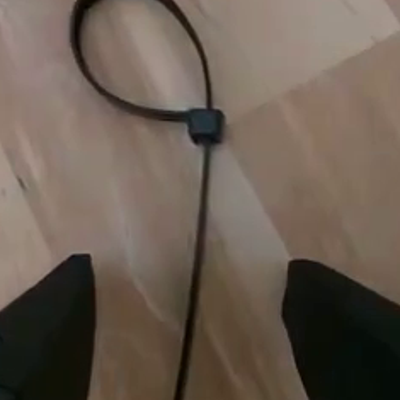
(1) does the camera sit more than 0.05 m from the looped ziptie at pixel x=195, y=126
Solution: Yes
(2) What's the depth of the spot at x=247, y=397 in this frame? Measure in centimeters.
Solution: Approximately 9.7 cm
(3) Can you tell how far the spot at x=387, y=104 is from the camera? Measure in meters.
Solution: Approximately 0.101 m
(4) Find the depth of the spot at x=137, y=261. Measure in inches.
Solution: Approximately 4.0 in
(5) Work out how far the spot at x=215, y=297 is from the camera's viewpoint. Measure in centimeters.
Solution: Approximately 9.9 cm
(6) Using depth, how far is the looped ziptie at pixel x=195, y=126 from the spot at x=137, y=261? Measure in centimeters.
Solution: Approximately 2.7 cm
